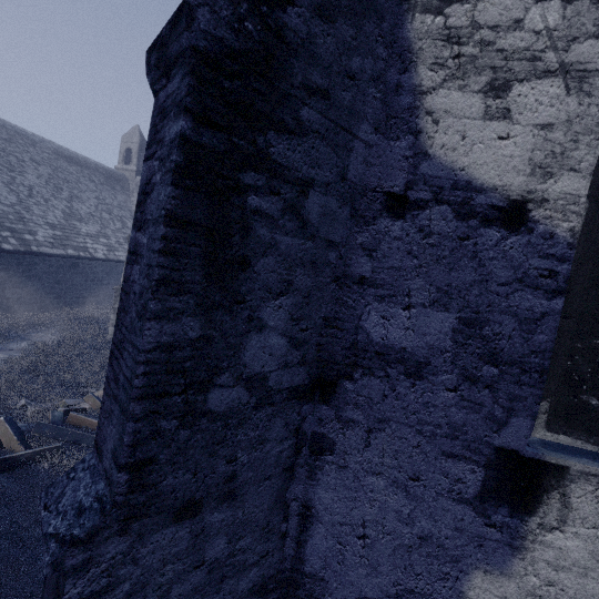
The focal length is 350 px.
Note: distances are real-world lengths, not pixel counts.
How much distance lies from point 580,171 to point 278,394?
251 centimetres

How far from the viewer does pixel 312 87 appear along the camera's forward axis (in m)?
2.19

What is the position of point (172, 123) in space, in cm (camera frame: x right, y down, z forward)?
(-68, -94, 185)

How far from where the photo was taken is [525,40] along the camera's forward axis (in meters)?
2.44

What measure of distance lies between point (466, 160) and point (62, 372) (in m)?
10.2

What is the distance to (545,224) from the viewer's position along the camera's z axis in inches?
96.9

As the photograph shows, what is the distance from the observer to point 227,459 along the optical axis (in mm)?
2288

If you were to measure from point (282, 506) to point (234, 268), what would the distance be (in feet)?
6.19

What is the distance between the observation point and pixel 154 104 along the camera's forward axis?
219 centimetres

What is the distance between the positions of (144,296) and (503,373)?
2398 mm

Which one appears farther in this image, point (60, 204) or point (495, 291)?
point (60, 204)

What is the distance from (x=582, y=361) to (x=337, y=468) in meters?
2.01

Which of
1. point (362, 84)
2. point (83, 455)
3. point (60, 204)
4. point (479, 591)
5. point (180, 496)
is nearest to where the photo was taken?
point (180, 496)

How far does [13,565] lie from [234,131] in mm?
4729

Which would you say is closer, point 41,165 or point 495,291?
point 495,291

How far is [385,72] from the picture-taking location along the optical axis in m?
2.57

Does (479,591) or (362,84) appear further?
(479,591)

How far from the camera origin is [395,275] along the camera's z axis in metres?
2.64

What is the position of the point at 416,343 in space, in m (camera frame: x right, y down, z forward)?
(0.85, 0.32, 2.63)

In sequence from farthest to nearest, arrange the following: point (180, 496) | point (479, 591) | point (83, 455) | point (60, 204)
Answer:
point (60, 204), point (83, 455), point (479, 591), point (180, 496)

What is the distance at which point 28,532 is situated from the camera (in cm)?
402

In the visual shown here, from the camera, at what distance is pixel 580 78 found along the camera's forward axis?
2.39m

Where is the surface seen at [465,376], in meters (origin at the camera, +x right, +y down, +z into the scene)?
(1.17, 0.55, 2.59)
